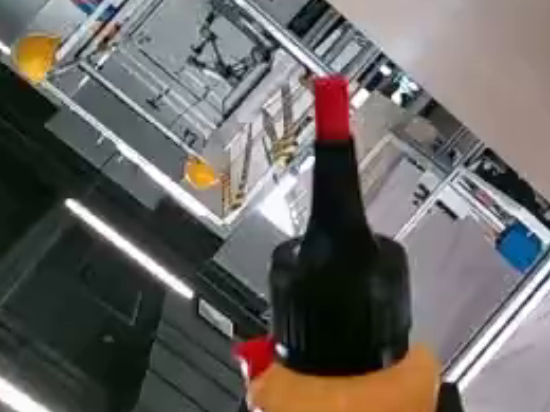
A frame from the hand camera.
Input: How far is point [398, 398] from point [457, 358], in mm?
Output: approx 1358 mm
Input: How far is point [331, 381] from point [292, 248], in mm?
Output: approx 19 mm
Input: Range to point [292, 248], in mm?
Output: Around 118 mm.
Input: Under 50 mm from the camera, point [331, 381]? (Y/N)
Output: N
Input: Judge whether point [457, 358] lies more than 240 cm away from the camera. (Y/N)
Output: N
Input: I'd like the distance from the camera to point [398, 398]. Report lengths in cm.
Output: It's about 11.5 cm away.
